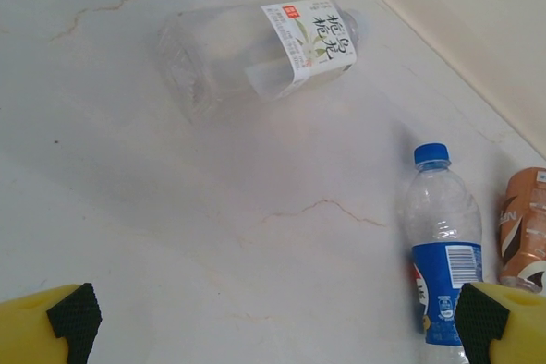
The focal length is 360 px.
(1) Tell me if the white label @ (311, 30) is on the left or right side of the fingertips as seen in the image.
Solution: Right.
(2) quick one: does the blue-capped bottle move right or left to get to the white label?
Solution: Left.
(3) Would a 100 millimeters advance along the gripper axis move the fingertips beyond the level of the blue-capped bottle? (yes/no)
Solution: No.
